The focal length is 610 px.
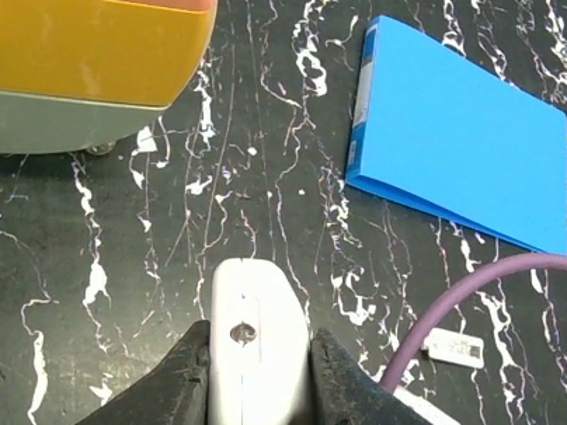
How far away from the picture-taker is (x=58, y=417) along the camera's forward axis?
0.352 metres

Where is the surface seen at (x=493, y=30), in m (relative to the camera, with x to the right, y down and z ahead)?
(0.208, -0.179, 0.620)

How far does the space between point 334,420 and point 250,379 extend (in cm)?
2.5

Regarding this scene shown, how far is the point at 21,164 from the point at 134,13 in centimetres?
17.5

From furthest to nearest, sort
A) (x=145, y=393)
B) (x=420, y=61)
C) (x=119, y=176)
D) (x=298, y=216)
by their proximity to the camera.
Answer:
(x=420, y=61) → (x=298, y=216) → (x=119, y=176) → (x=145, y=393)

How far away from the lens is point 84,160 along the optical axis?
16.31 inches

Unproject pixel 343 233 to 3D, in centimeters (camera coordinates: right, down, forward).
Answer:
(4.6, 1.7, 47.1)

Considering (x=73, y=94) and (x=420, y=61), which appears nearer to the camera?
(x=73, y=94)

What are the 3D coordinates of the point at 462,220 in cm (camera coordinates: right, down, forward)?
(15.0, 0.8, 51.2)

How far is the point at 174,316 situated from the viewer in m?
0.399

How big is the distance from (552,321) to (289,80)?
0.996 feet

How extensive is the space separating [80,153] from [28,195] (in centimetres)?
4.6

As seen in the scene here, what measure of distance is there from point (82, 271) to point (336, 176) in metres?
0.209

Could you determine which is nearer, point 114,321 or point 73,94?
point 73,94

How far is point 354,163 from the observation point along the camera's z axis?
19.04 inches

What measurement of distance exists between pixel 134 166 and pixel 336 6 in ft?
0.804

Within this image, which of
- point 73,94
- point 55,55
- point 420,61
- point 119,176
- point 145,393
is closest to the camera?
point 145,393

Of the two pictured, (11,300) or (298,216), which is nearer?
(11,300)

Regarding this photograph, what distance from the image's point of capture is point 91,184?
1.347 feet

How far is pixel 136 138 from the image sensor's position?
0.435 metres

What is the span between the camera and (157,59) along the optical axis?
11.87 inches

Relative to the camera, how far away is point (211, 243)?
42.8 centimetres

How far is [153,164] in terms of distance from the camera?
17.03 inches
